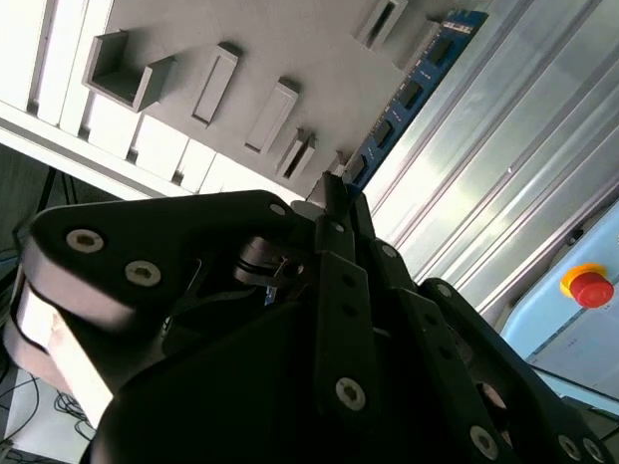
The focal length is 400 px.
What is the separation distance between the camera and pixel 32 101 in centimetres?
30.1

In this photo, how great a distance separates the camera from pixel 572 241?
1.085 ft

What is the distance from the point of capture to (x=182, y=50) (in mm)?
271

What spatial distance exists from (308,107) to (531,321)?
274 mm

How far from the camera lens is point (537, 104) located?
0.291 m

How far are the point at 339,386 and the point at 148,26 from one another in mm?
281

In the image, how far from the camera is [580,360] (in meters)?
0.388

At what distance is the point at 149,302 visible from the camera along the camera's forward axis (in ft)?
0.231

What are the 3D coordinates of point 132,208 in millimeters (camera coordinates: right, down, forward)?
(-40, -5, 89)

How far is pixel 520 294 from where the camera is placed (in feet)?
1.252

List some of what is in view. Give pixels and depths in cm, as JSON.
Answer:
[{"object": "red stop button", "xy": [592, 287], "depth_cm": 31.4}, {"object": "plate", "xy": [262, 55], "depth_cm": 27.1}, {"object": "ram", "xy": [412, 90], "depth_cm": 15.5}]

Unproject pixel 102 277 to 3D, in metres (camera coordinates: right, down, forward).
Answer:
(-0.037, 0.008, 0.070)

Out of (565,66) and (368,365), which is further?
(565,66)

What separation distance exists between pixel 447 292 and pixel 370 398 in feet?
0.222

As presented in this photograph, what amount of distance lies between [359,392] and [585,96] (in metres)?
0.320

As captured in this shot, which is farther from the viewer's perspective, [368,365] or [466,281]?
[466,281]

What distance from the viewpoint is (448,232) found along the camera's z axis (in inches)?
13.84

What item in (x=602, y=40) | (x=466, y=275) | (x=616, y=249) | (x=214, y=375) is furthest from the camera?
(x=466, y=275)
